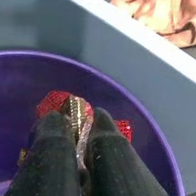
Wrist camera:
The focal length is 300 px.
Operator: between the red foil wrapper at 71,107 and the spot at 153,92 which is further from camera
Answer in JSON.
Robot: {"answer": "spot at 153,92"}
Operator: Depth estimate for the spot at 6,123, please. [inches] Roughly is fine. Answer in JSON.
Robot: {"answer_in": 15}
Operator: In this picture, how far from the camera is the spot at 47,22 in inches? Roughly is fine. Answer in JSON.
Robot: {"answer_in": 13}
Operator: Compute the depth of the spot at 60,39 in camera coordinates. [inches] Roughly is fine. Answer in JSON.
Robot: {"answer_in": 13}
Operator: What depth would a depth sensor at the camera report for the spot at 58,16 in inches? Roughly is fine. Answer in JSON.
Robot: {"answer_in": 12}
